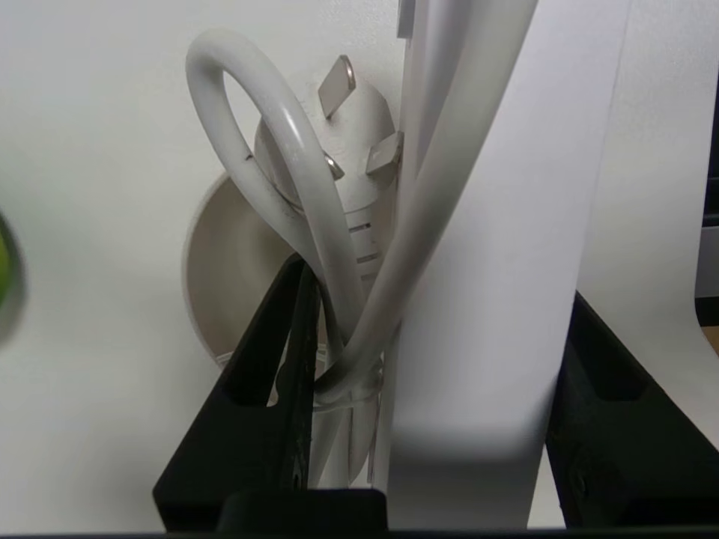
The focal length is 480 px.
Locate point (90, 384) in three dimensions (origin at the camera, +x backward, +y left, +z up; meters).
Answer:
(-0.277, 0.152, -0.065)

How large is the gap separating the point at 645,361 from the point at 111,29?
0.310 metres

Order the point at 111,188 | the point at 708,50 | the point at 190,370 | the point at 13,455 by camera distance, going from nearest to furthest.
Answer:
the point at 708,50
the point at 111,188
the point at 190,370
the point at 13,455

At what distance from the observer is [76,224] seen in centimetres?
24.9

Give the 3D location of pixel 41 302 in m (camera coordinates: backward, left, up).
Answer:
(-0.265, 0.172, -0.018)

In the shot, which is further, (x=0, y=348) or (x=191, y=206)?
(x=0, y=348)

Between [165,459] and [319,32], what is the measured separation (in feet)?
0.821

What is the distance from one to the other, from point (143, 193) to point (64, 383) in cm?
12.5

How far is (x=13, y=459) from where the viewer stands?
299mm

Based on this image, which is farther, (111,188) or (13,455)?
(13,455)

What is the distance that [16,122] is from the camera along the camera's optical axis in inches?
9.27

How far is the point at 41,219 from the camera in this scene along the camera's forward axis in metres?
0.250

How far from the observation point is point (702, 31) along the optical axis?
20.4 cm

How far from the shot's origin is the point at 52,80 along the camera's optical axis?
0.749ft

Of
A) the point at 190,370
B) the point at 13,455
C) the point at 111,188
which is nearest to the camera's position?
the point at 111,188

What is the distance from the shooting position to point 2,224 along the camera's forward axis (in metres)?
0.253

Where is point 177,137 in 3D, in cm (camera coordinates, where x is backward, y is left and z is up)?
(-23.3, 8.7, 6.3)

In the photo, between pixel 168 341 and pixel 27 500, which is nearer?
pixel 168 341

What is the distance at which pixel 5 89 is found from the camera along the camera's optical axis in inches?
9.09

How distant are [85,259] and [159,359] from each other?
0.215 ft

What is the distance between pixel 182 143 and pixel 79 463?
0.677 feet

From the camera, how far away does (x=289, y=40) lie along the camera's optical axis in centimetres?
21.5

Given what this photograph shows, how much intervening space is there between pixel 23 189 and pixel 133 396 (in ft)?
0.405
